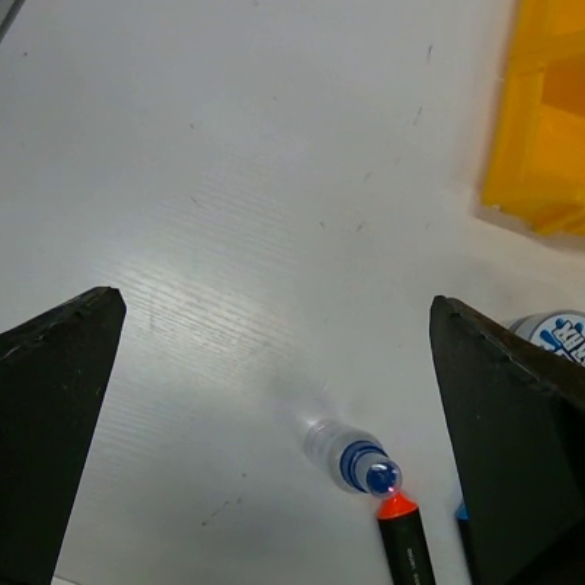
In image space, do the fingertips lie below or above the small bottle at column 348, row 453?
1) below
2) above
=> 2) above
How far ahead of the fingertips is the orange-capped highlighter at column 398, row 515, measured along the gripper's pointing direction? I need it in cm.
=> 1.1 centimetres
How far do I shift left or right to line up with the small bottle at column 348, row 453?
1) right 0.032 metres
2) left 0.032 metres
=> 1) right 0.032 metres
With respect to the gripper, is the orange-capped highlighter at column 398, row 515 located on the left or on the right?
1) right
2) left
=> 1) right
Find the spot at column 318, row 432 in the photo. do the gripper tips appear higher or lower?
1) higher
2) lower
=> 1) higher
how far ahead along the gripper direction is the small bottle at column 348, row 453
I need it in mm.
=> 14 millimetres
